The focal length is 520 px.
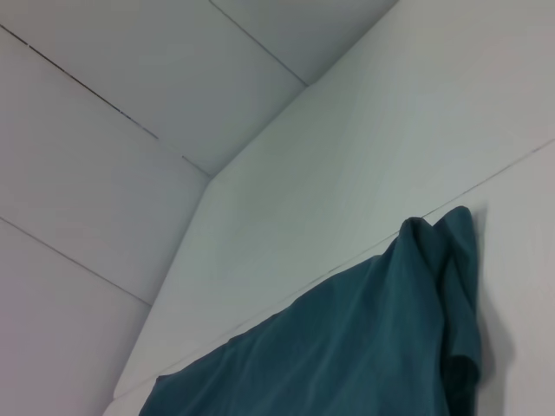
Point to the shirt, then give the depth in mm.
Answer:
[347,346], 437 mm

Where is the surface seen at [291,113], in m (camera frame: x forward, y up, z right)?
(1.065, 0.196, 0.019)

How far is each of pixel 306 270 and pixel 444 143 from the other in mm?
203

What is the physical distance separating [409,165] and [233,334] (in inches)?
11.77

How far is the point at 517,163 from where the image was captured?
406mm

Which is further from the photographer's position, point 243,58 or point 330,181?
point 243,58

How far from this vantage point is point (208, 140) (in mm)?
1239

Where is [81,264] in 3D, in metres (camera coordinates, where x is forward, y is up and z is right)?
(1.058, -0.109, -0.401)

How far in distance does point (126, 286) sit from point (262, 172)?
0.383 m

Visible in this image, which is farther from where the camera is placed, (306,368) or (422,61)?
(422,61)

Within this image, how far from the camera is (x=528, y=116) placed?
429 mm

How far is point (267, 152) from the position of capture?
104.5 centimetres

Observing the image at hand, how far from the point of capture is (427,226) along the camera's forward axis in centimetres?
40.1

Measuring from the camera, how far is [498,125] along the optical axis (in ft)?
1.499

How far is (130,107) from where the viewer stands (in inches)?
47.45

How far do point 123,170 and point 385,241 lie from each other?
33.22 inches

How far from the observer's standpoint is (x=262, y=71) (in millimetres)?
1069

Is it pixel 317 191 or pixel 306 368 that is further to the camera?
pixel 317 191
